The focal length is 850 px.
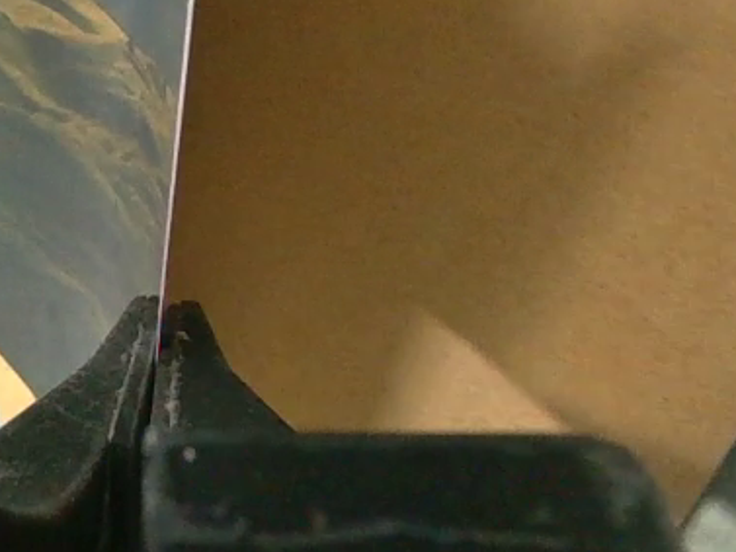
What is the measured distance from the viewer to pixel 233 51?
0.547 feet

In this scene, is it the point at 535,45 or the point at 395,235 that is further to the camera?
the point at 395,235

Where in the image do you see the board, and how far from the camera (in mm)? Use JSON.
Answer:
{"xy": [571, 98], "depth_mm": 122}

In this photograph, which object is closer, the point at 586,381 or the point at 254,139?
the point at 586,381

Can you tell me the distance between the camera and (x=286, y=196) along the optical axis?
17.2cm

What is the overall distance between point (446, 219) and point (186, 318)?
47 mm

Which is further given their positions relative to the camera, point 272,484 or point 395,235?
point 395,235

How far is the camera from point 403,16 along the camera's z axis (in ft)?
0.45

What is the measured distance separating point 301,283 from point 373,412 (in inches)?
1.16

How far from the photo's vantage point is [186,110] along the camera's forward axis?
183mm

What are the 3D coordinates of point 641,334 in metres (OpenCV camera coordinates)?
(0.037, 0.008, 0.130)

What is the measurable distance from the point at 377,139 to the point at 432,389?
47mm

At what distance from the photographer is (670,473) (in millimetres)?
135

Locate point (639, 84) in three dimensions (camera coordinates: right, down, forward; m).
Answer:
(0.034, -0.025, 0.116)

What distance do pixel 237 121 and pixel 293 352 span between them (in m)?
0.05

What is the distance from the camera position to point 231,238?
18.9 centimetres

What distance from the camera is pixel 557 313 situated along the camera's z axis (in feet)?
0.45

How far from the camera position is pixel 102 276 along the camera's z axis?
24.0 cm
